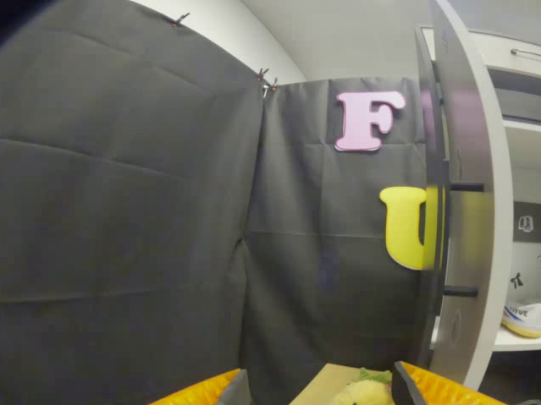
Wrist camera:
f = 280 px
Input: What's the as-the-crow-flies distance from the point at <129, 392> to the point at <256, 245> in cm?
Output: roughly 78.0 centimetres
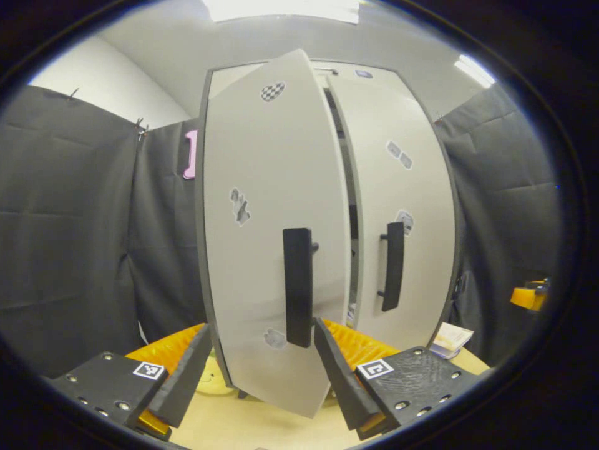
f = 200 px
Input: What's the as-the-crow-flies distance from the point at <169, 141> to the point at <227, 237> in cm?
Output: roughly 96.3 centimetres
